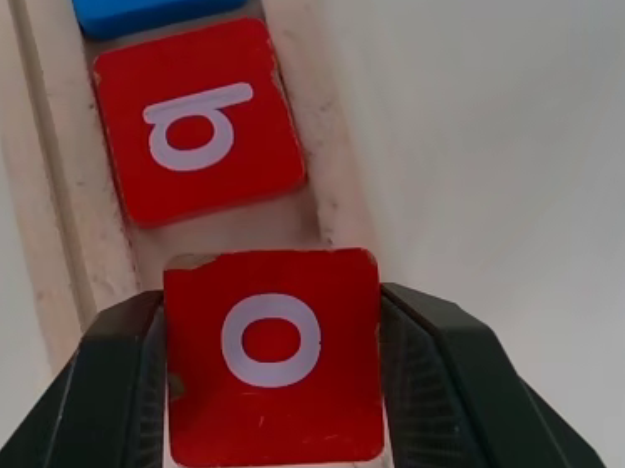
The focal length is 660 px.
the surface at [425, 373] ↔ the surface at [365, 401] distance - 2.0 cm.
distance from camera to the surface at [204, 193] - 11.1 cm.
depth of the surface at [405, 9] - 14.3 cm.
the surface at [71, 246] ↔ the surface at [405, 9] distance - 8.5 cm.
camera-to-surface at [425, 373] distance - 7.8 cm.
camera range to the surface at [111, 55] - 11.2 cm.
